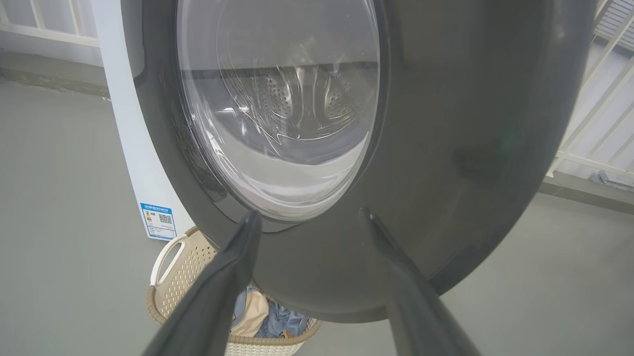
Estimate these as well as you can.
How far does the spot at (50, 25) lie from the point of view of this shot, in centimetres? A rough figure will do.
Depth: 98 cm.

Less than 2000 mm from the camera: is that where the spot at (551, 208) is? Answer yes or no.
Yes.

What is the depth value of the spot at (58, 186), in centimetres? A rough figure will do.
About 64 cm from the camera.

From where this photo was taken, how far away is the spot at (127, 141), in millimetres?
It's about 421 mm away.

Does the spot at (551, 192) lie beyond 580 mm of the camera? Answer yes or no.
Yes.

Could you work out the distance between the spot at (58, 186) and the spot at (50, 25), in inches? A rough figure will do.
Estimated: 35 in.

